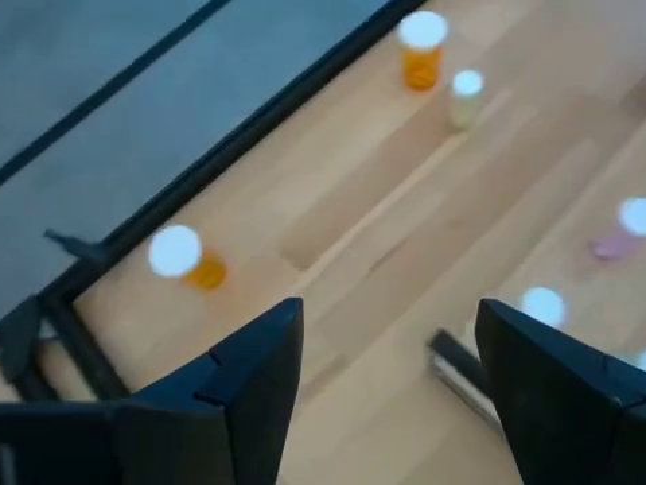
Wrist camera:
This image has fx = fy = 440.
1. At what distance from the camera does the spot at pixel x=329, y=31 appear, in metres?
1.63
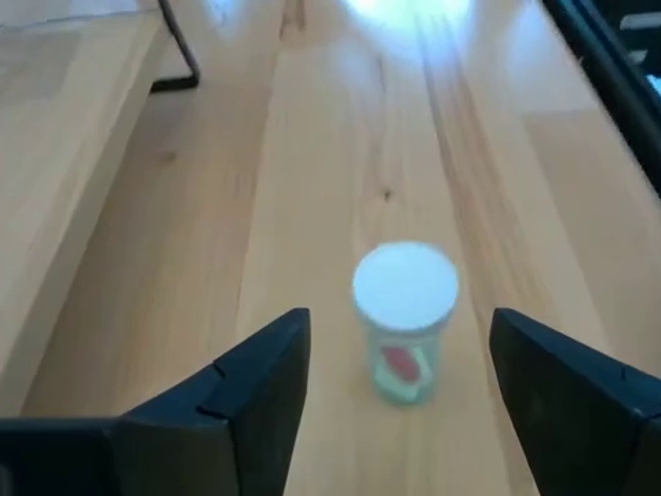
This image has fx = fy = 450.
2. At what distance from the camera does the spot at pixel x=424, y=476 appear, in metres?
0.14
